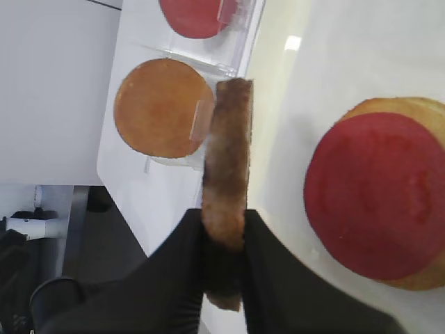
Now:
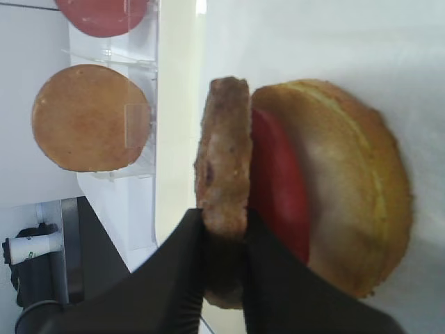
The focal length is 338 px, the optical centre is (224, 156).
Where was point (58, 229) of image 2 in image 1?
[57, 216]
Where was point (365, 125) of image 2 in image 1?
out of view
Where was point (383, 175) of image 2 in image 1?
out of view
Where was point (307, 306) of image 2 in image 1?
on the gripper
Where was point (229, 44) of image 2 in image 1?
[326, 61]
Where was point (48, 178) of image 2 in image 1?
[68, 162]
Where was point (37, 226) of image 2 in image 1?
[33, 210]
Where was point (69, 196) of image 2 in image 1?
[84, 183]
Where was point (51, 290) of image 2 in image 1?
[36, 278]
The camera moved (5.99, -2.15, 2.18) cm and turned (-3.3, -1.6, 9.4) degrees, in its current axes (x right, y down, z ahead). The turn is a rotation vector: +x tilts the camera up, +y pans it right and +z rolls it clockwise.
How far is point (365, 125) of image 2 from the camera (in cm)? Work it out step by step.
Same point in image 1: out of view, so can't triangulate
Depth by eye ≈ 11.6 cm
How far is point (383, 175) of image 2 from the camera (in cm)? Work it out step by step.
Same point in image 1: out of view, so can't triangulate
Depth by eye ≈ 11.2 cm
